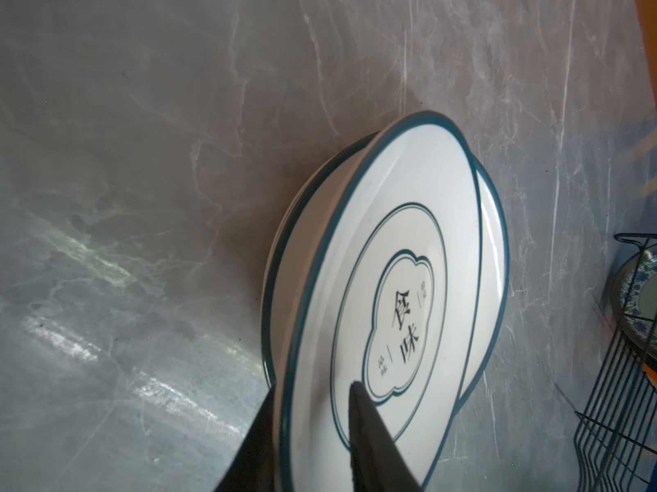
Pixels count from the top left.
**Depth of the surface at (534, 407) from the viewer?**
Maybe 32.2 cm.

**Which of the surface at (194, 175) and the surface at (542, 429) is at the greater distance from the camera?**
Probably the surface at (542, 429).

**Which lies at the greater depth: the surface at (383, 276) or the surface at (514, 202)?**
The surface at (514, 202) is deeper.

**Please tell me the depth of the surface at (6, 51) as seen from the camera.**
That's 9.9 cm.

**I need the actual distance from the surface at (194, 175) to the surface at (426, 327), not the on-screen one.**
~15.3 cm

